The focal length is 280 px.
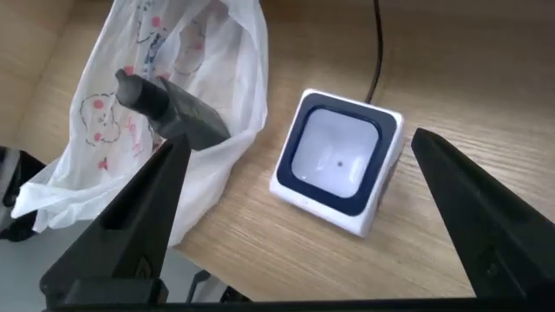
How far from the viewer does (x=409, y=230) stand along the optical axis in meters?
0.276

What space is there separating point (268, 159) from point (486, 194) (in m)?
0.272

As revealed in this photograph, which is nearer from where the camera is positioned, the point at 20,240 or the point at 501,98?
the point at 501,98

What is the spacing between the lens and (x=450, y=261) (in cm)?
25.8

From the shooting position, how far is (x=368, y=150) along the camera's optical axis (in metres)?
0.244

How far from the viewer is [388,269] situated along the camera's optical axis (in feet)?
0.896

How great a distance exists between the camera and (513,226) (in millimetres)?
74

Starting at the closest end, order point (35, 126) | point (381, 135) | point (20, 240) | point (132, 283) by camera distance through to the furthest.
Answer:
point (132, 283), point (381, 135), point (35, 126), point (20, 240)

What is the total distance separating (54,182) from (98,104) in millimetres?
106

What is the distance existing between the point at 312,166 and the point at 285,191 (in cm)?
3.4

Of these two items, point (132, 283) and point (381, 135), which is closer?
point (132, 283)

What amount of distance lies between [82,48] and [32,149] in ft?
0.694

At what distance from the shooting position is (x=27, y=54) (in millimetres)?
538

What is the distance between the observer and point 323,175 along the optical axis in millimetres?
255

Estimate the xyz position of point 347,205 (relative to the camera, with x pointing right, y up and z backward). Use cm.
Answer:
(6.0, -4.4, -24.2)

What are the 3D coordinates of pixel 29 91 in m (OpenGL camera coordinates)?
(-0.497, 0.126, -0.559)

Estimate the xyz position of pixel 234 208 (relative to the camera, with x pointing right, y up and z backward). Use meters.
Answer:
(-0.052, -0.066, -0.345)

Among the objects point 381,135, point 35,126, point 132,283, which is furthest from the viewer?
point 35,126

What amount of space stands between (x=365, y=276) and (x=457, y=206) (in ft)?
0.699

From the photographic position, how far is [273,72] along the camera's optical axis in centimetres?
37.8

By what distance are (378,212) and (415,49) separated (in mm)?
190

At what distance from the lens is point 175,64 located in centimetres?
40.4
